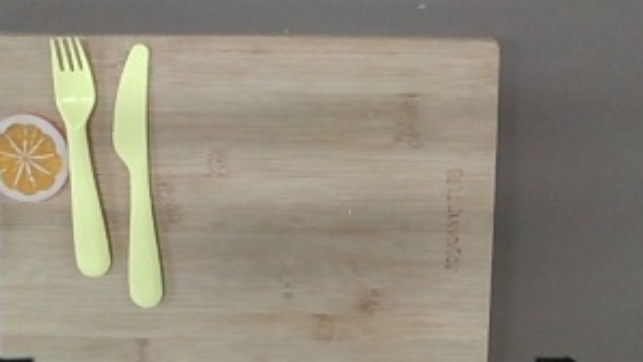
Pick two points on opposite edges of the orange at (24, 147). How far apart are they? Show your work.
Real size ≈ 5.6 cm
Edges: (24, 115), (24, 200)
Apparent size = 200 - 115 = 85 px
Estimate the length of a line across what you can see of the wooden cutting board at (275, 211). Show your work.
Real size ≈ 32.1 cm
Edges: (0, 208), (491, 215)
Apparent size = √((491 - 0)² + (215 - 208)²) = 491 px
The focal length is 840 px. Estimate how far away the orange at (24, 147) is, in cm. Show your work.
Distance = focal length × real size / apparent size = 840 × 5.6 / 85 = 55.3 cm
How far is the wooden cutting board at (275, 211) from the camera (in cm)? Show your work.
Distance = focal length × real size / apparent size = 840 × 32.1 / 491 = 54.9 cm
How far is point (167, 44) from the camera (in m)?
0.533
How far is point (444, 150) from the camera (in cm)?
54.2
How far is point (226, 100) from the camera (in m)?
0.538
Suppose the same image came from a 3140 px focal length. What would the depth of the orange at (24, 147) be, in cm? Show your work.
Distance = focal length × real size / apparent size = 3140 × 5.6 / 85 = 206.9 cm
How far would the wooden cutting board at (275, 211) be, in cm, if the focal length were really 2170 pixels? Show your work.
Distance = focal length × real size / apparent size = 2170 × 32.1 / 491 = 141.9 cm
